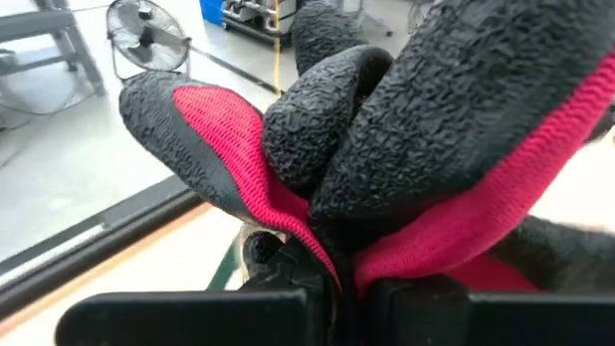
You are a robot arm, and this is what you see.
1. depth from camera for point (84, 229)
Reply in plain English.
Seen from the camera, point (84, 229) lies at a depth of 1.38 metres.
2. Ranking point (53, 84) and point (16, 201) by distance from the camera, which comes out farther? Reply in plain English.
Between point (16, 201) and point (53, 84), the one that lies farther from the camera is point (53, 84).
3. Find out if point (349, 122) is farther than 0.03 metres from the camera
yes
